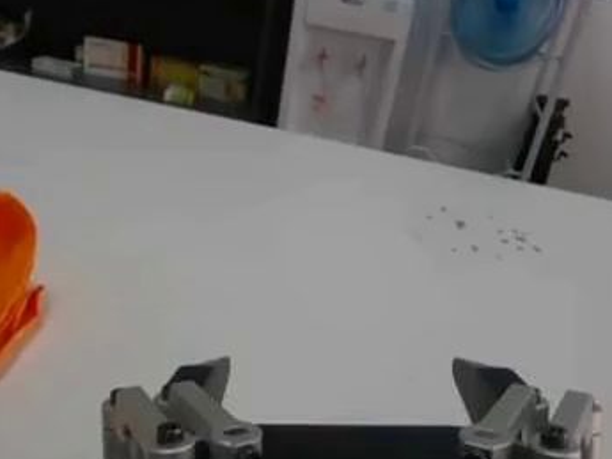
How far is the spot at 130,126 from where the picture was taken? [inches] 23.8in.
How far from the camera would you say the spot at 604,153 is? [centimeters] 188.8cm.
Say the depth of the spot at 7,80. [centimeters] 67.0cm.
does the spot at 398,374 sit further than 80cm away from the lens No.
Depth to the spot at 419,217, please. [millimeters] 527mm.
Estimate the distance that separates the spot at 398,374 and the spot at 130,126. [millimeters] 404mm.
